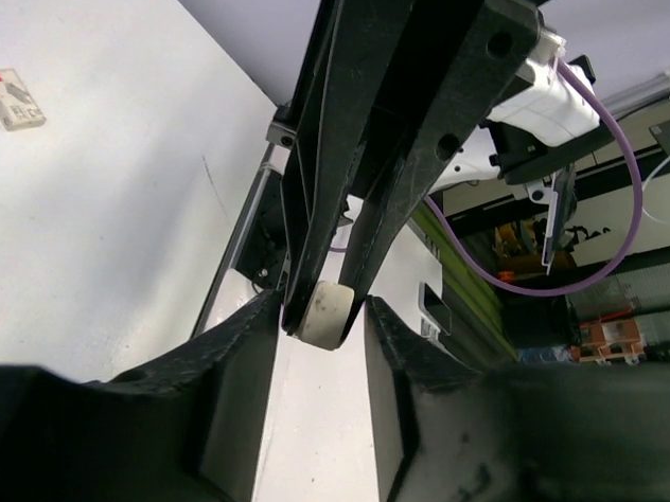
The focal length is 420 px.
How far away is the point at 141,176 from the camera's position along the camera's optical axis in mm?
493

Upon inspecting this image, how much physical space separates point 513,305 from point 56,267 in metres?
4.072

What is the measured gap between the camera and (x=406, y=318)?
89.7 centimetres

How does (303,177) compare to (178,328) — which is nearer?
(303,177)

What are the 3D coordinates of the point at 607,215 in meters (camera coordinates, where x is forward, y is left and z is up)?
(3.966, -2.628, 0.342)

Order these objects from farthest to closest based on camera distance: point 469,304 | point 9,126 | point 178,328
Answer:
point 469,304, point 178,328, point 9,126

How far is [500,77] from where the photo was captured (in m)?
0.130

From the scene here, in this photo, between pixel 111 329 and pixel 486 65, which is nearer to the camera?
pixel 486 65

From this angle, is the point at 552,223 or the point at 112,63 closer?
the point at 112,63

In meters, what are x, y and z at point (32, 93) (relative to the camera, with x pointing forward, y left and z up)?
(0.421, 0.308, 0.160)

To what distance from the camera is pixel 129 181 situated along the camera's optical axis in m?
0.479

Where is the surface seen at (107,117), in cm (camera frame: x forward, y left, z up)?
(48.0, 26.3, 15.5)

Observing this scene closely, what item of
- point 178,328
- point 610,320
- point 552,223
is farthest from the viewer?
point 610,320

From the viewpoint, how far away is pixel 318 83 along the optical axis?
0.155 m

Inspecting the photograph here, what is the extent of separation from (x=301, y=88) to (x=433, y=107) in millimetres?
67

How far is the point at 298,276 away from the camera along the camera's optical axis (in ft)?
0.470

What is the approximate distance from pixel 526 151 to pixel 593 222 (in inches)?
167.97

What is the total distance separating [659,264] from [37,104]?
4378mm

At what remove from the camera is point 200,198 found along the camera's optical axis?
1.821 feet

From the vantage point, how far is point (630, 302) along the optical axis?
3.842 metres

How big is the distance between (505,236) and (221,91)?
160.03 inches

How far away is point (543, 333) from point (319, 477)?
366.6cm

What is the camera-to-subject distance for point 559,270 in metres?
3.891
